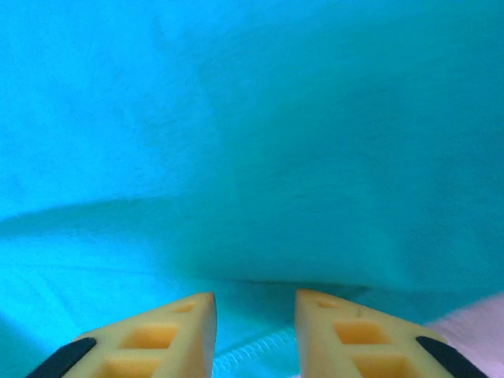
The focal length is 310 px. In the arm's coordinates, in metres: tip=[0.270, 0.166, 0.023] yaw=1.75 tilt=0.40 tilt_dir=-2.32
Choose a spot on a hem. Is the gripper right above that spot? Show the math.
Hem: pixel (245, 355)
Where the gripper would land: (263, 292)
Error right in the picture ~ -0.007 m
Error up in the picture ~ -0.024 m
Picture right, in the arm's axes = (cos(yaw), sin(yaw)) = (cos(1.75), sin(1.75)) = (-0.178, 0.984)
Picture up, in the arm's axes = (-sin(yaw), cos(yaw)) = (-0.984, -0.178)
Move = error right * picture right + error up * picture up = -0.007 * (-0.178, 0.984) + (-0.024) * (-0.984, -0.178) = (0.025, -0.003) m
Goal = tip + move = (0.270, 0.166) + (0.025, -0.003) = (0.295, 0.163) m
Length of the move = sqrt(0.025**2 + (-0.003)**2) = 0.025 m
Lined up (within 0.02 m)? 0.025 >= 0.02, so no
